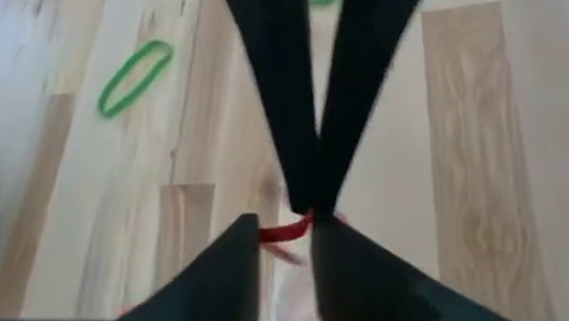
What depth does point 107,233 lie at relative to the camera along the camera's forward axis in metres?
0.312

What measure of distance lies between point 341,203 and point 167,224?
4.41 inches

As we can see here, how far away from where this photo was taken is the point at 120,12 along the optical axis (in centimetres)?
39.9

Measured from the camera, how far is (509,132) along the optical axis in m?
0.268

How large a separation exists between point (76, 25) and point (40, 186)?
156mm

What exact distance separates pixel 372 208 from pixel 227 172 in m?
0.095

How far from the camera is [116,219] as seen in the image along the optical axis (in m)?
0.315

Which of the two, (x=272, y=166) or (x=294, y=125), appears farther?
(x=272, y=166)

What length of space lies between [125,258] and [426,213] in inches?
7.35

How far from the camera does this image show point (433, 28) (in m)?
0.308

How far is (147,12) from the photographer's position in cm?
39.0

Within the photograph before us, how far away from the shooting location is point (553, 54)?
280 mm

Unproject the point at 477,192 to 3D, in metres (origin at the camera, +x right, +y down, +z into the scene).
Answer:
(0.102, 0.017, 0.260)

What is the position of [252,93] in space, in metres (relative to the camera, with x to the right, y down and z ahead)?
(-0.023, -0.046, 0.326)

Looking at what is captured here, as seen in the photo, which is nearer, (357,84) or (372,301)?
(372,301)

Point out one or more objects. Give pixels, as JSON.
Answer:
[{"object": "band", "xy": [287, 233]}]

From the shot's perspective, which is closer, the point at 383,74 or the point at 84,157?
the point at 383,74

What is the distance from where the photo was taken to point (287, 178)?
0.104 metres
